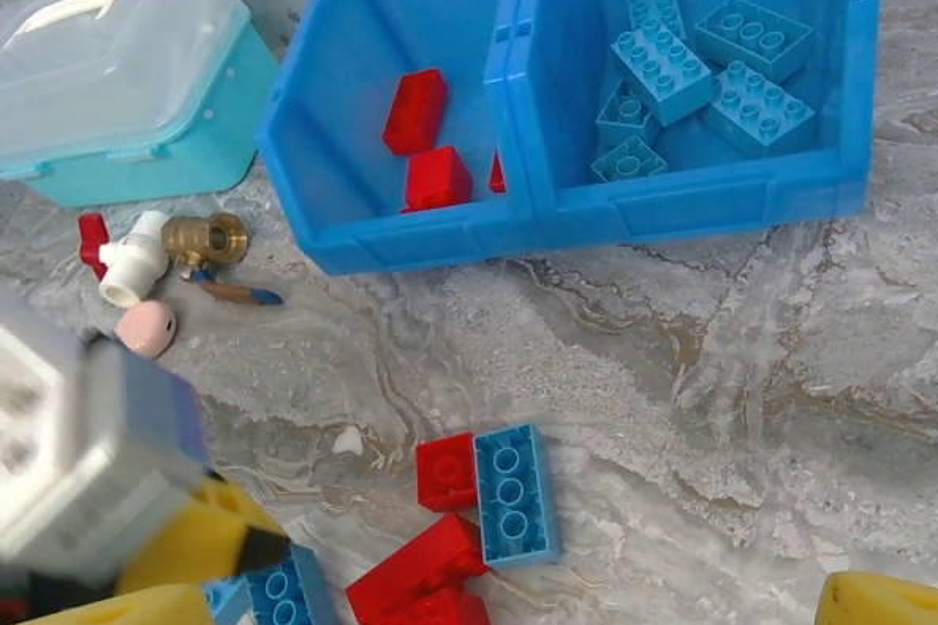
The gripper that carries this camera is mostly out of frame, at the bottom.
### Tell me the distance from the camera to the blue brick at pixel x=514, y=483.
A: 11.6 in
B: 6.4 in
A

